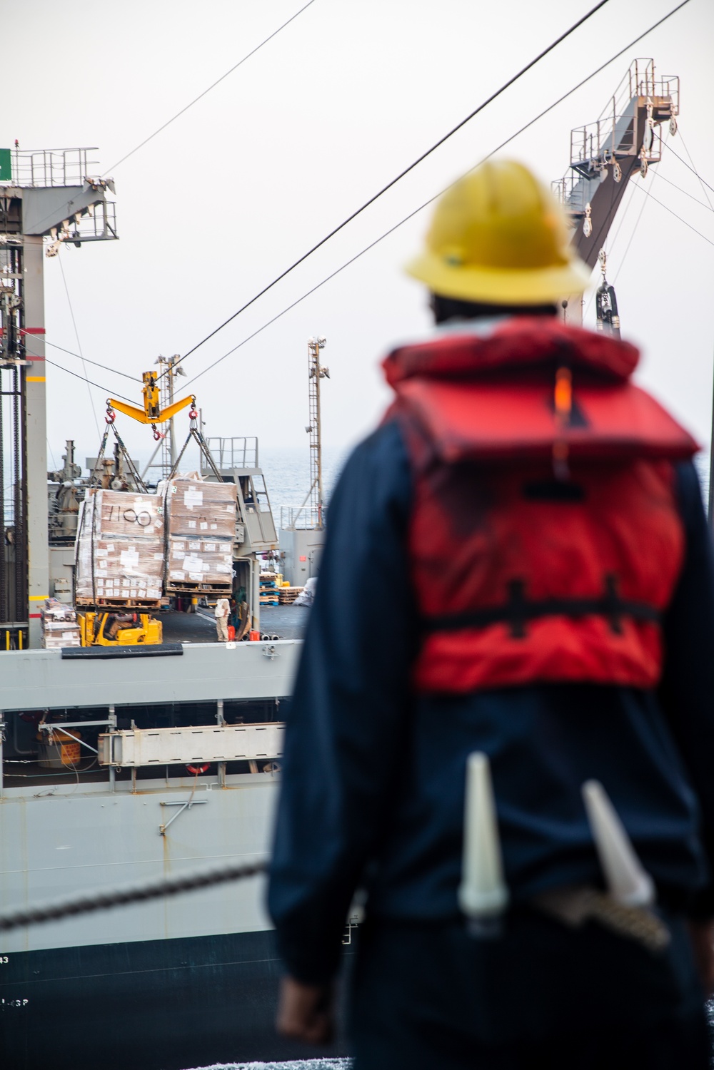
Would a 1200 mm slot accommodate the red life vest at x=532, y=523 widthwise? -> yes
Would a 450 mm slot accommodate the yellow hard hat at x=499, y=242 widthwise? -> yes
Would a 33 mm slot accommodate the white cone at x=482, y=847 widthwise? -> no
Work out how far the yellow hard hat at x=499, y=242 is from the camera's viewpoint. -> 233.7 cm
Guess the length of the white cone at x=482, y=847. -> 24.2 cm
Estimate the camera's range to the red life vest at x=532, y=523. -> 228.2 cm
